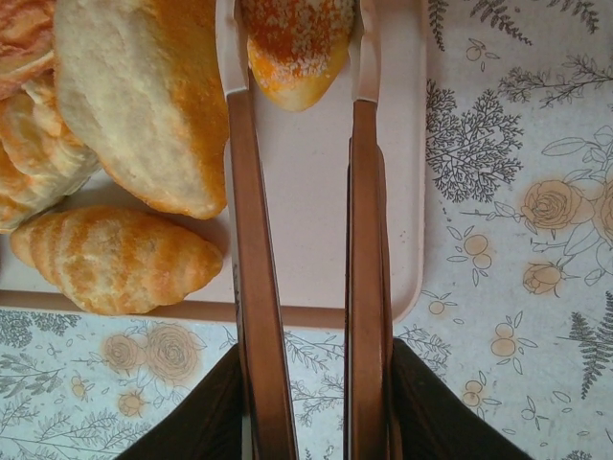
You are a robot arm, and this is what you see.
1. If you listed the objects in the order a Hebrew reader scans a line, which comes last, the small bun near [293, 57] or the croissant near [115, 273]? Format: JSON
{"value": "the croissant"}
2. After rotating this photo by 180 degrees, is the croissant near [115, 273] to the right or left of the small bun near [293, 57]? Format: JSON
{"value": "right"}
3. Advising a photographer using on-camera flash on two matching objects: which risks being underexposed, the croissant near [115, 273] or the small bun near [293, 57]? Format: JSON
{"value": "the croissant"}
